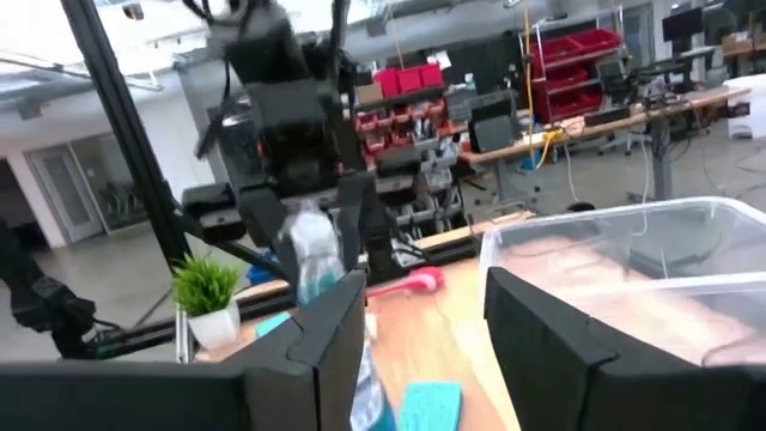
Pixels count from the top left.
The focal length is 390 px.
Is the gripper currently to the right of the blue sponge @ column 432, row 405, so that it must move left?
no
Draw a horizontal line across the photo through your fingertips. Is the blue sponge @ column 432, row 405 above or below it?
below
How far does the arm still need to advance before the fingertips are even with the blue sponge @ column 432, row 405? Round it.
about 22 cm
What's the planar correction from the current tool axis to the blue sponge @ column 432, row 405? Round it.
right 4 cm, then down 28 cm
